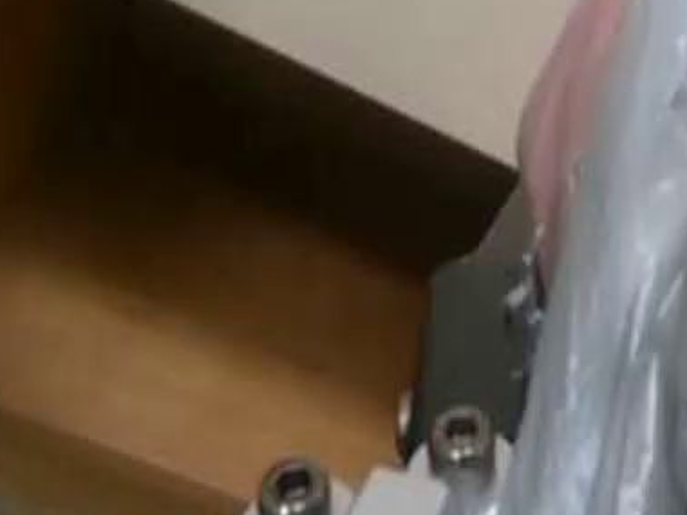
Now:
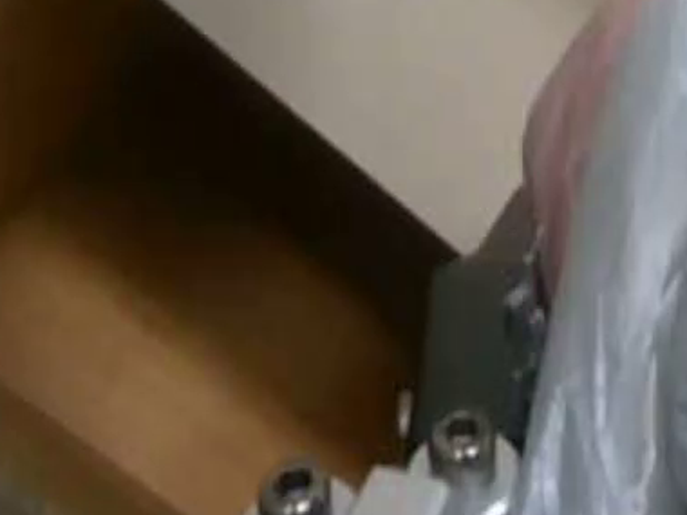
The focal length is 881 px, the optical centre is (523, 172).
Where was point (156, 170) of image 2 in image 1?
[119, 174]
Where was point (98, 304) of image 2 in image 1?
[79, 311]
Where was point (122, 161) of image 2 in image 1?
[82, 174]
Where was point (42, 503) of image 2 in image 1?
out of view
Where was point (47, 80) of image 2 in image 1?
out of view
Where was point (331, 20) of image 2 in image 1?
out of view
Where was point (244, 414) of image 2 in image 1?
[244, 378]
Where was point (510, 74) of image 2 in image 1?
out of view
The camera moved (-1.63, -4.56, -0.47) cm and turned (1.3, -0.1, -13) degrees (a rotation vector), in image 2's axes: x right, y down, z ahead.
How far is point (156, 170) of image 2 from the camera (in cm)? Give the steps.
Match in image 1: (119, 174)
Lens distortion: small
Corrected for the turn = (119, 174) rotated by (-1.3, 0.1, 13) degrees = (129, 103)
Shift in y = 103 - 170 = -67 px
Pixels from centre = 103 - 172 = -69 px
Depth = (focal length * move down - pixels from centre * move ahead) / shift = (881 * (-4.56) - (-69) * (-0.47)) / (-67) = (-4017.36 - 32.43) / (-67) = -4049.79 / (-67) = 60.4 cm
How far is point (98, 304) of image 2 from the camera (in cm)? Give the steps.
Match in image 1: (79, 311)
Lens distortion: small, but non-square pixels can throw off triangulation
Depth by eye: about 51.4 cm
